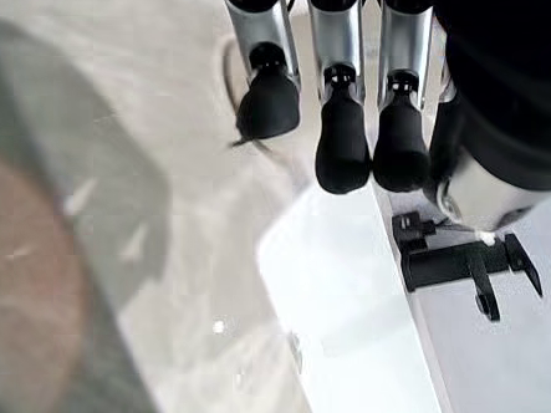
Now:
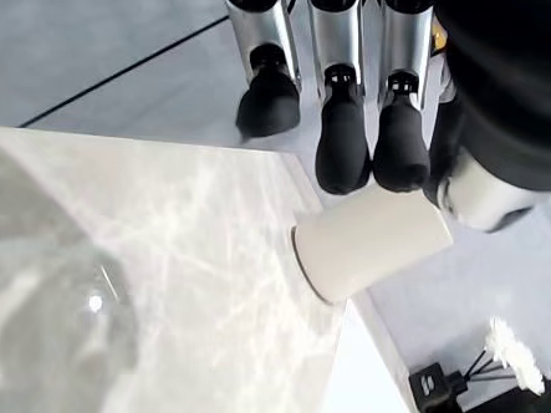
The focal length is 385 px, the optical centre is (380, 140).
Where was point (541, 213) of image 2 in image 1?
out of view
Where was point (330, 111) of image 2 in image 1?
on the gripper
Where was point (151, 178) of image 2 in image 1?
out of view
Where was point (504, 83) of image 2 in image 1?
on the gripper
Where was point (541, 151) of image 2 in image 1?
on the gripper
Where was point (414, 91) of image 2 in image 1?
on the gripper
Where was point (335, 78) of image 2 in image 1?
on the gripper
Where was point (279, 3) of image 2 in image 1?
on the gripper
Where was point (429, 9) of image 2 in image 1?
on the gripper
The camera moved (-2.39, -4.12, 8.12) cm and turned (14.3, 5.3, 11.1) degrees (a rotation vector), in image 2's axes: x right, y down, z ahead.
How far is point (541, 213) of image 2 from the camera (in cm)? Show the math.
In image 1: out of view, so can't triangulate
Estimated depth ≈ 65.0 cm
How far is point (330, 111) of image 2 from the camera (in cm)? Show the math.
In image 1: it moves with the camera, so can't triangulate
Estimated depth ≈ 14.5 cm
